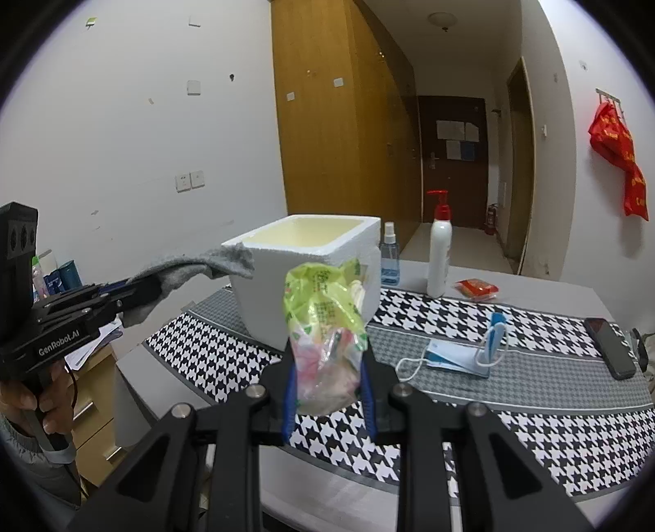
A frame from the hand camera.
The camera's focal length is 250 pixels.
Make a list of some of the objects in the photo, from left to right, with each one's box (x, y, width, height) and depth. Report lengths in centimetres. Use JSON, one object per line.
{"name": "white foam box", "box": [224, 214, 157, 136], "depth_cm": 28.2}
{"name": "clear blue spray bottle", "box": [381, 222, 19, 64], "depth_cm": 49.4}
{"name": "blue face mask", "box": [395, 313, 111, 69], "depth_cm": 27.6}
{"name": "brown door", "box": [418, 96, 70, 132], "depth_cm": 314.5}
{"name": "white pump bottle", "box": [427, 190, 25, 108], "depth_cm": 40.2}
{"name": "red snack packet", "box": [454, 278, 45, 23], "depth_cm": 42.1}
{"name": "red fire extinguisher", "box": [484, 204, 13, 31], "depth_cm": 306.3}

